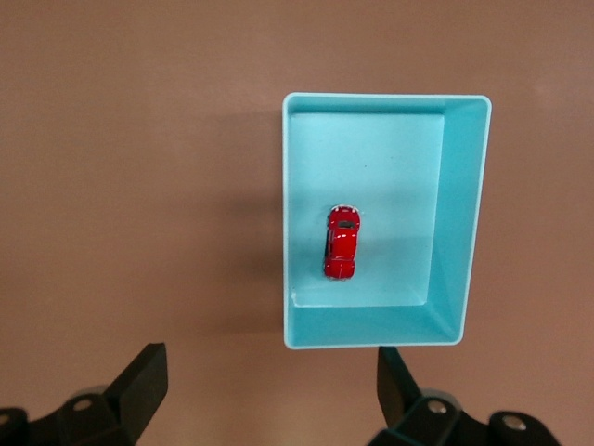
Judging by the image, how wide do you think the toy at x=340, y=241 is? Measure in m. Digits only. 0.042
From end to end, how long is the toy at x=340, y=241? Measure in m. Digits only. 0.105
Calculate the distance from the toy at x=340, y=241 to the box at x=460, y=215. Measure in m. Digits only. 0.162
